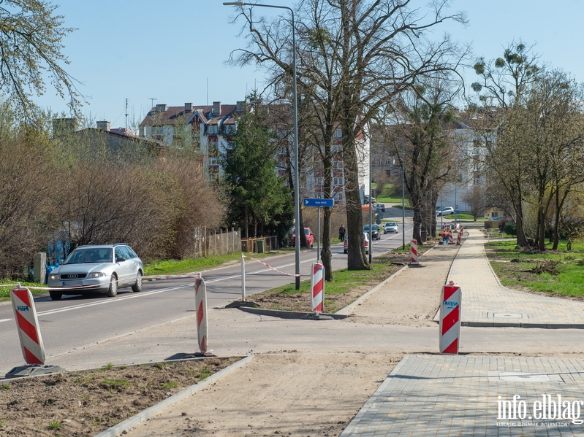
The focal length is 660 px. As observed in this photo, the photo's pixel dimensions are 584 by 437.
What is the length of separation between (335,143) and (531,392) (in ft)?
62.9

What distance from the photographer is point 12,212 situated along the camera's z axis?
21.9 m

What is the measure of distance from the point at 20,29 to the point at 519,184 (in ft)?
108

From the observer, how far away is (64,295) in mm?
20100

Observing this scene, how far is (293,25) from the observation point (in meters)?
19.0

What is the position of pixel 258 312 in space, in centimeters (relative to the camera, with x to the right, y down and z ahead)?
(-79, 221, 1544)

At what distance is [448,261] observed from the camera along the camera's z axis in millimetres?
36551

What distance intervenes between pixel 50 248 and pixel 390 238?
177ft

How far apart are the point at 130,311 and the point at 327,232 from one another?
9187 millimetres

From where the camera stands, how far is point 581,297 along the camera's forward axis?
719 inches

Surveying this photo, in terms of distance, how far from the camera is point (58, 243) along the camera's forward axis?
26.2m

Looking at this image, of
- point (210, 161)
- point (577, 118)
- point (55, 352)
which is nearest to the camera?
point (55, 352)

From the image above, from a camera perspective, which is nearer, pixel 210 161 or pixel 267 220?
pixel 267 220

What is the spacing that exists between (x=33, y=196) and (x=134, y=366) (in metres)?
15.7

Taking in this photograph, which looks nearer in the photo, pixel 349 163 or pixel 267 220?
pixel 349 163

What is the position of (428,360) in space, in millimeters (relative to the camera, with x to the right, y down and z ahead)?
(1896, 1968, 9181)

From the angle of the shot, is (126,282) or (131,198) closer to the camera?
(126,282)

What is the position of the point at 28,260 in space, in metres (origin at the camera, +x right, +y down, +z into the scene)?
(-9.05, 1.45, 22.51)

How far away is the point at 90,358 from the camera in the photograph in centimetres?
960

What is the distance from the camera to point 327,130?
24.0m

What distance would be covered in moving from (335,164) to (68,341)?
15.7m

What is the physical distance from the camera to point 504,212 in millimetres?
76947

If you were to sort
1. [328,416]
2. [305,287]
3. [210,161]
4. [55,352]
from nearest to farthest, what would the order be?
[328,416], [55,352], [305,287], [210,161]
